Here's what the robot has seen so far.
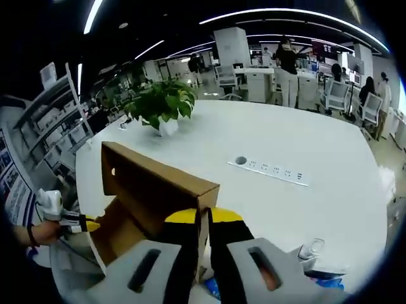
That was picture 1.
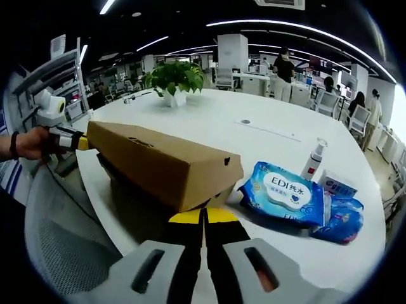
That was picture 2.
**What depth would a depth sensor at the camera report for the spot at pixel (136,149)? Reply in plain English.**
0.13 m.

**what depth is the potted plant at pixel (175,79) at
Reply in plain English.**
Roughly 0.64 m from the viewpoint.

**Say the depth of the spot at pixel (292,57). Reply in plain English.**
Estimated at 3.56 m.

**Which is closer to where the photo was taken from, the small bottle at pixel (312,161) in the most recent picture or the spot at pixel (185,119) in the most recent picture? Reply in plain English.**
The small bottle at pixel (312,161) in the most recent picture is the nearer one.

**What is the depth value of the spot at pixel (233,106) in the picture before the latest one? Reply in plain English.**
Looks like 0.91 m.

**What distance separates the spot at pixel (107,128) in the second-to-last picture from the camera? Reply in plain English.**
Somewhere near 1.32 m.

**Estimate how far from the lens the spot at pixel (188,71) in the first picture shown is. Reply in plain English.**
That's 5.34 m.

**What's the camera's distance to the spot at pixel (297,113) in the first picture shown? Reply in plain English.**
Around 0.66 m.

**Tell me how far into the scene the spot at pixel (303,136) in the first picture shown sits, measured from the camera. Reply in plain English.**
0.49 m, roughly.

